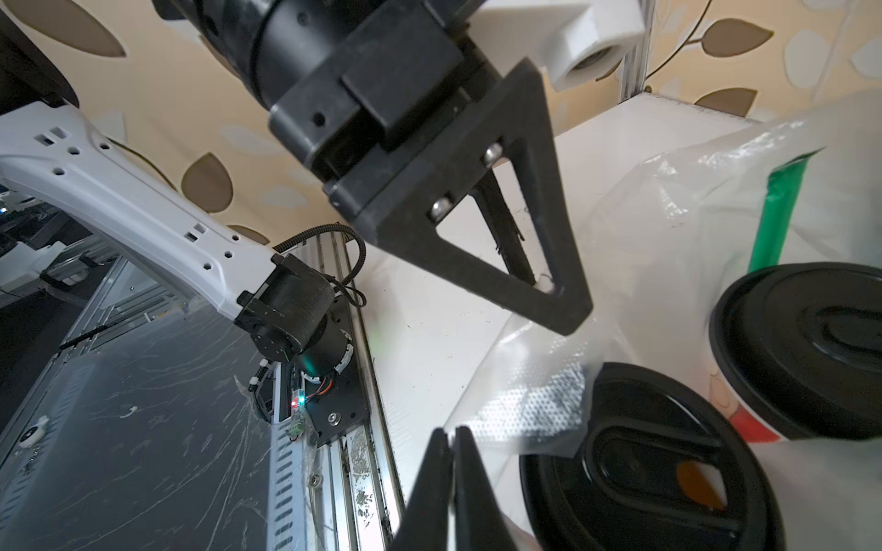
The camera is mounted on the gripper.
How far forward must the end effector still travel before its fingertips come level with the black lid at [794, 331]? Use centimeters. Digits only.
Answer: 4.0
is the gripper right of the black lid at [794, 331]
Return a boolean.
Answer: false
